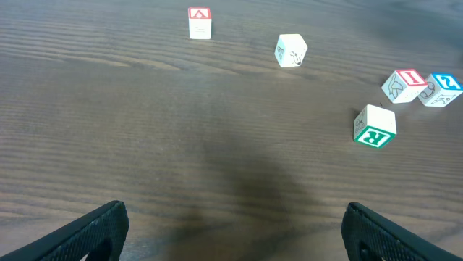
**In the gripper's own frame, where vertically is the white block near [291, 46] compared with the gripper's line of pointing? In centimetres, please. Reply in plain English.**
Move 3.7 cm up.

**If the hand keeps moving straight where it points, how far until the fingertips are level with the white block near [291, 46]? In centimetres, please. Reply in plain English.**
Estimated 24.2 cm.

**From the jaws, how far left or right is the white block near [291, 46]? In centimetres, please. Reply in plain English.**
About 7.4 cm right, I think.

